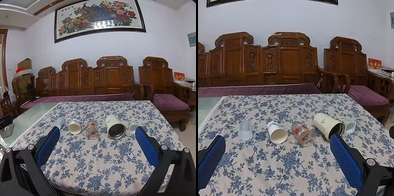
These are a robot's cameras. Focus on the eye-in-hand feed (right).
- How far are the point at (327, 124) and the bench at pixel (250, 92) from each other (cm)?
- Estimated: 100.0 cm.
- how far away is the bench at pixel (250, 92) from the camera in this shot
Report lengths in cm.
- 129.0 cm.
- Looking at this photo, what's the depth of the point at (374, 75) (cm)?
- Somewhere near 151.2 cm.
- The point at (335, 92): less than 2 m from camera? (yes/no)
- Yes.
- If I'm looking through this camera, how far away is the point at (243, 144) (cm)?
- Maybe 46.0 cm.
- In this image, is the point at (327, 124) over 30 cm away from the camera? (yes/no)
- Yes.
